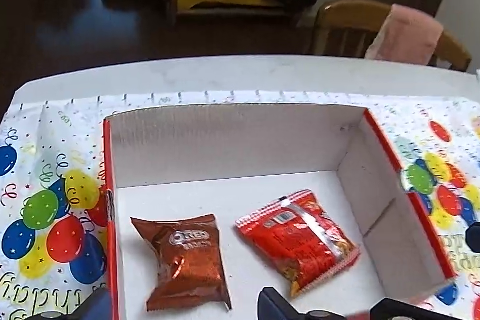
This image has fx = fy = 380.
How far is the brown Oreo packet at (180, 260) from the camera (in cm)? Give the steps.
True size ≈ 7.9 cm
Endpoints: (174, 221), (188, 307)
Apparent size = √((188 - 174)² + (307 - 221)²) = 87 px
Depth = focal length · true size / apparent size = 380 · 7.9 / 87 = 34.5 cm
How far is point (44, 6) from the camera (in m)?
2.18
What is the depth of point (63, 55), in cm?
181.3
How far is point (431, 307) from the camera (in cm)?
35.1
